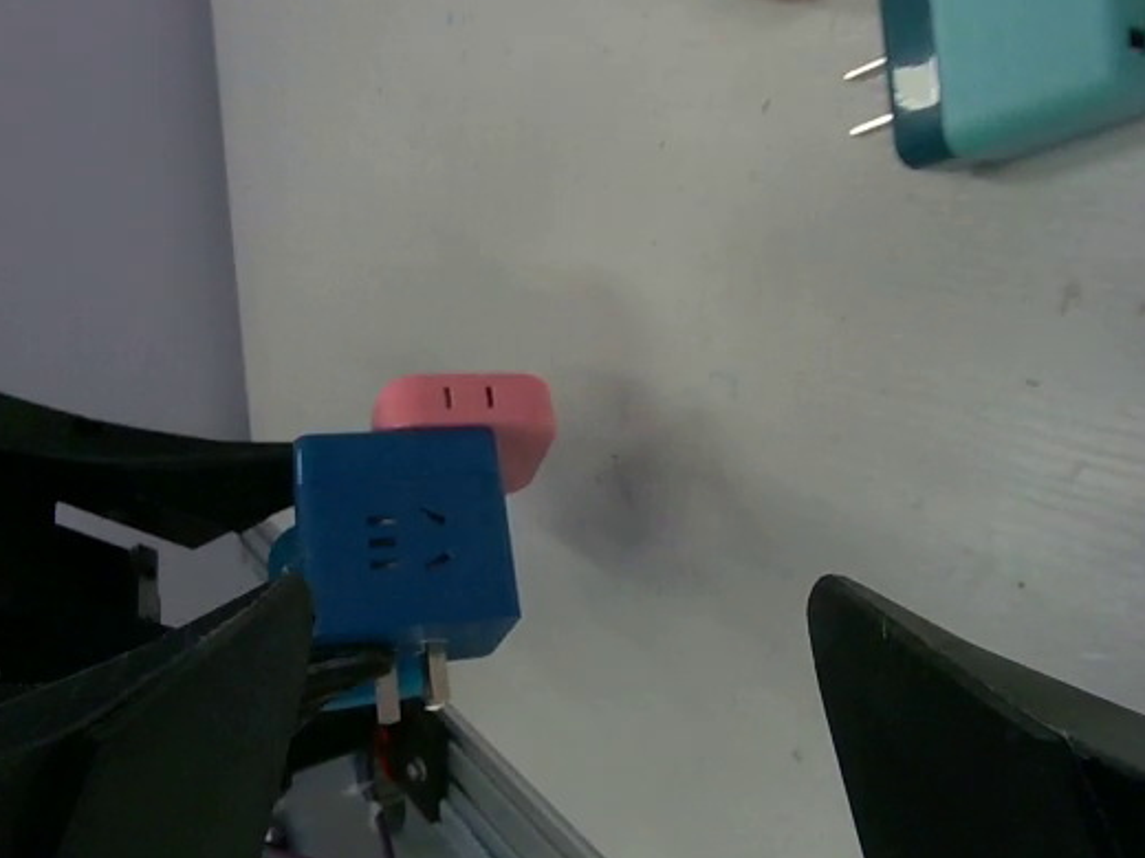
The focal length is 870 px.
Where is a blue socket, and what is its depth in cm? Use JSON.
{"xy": [408, 537], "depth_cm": 23.9}
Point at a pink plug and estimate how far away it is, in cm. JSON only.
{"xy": [467, 419], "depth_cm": 25.5}
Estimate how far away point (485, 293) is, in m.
0.383
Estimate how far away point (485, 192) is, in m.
0.368
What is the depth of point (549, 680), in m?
0.399
